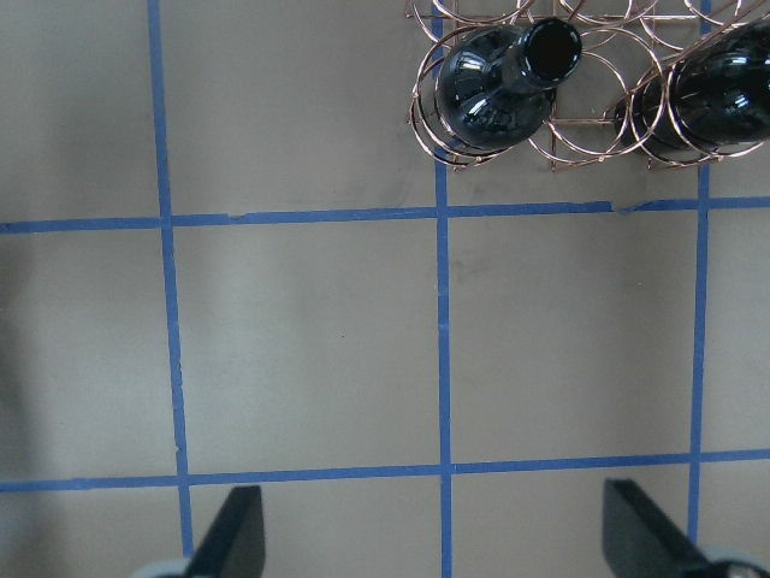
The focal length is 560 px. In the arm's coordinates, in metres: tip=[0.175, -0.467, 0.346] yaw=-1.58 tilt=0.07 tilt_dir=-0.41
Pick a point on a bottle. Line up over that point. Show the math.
Bottle: at (501, 75)
Spot straight below the gripper: (391, 335)
Gap right in the picture: about 0.056 m
Gap up in the picture: about 0.163 m
Picture right, in the arm's axes = (cos(yaw), sin(yaw)) = (cos(-1.58), sin(-1.58)) = (-0.009, -1.000)
Picture up, in the arm's axes = (-sin(yaw), cos(yaw)) = (1.000, -0.009)
Move = gap right * picture right + gap up * picture up = 0.056 * (-0.009, -1.000) + 0.163 * (1.000, -0.009) = (0.162, -0.057) m
Target = tip + move = (0.175, -0.467) + (0.162, -0.057) = (0.337, -0.524) m
Length of the move = sqrt(0.162^2 + (-0.057)^2) = 0.172 m
Lined up already (within 0.02 m)? 0.172 >= 0.02, so no
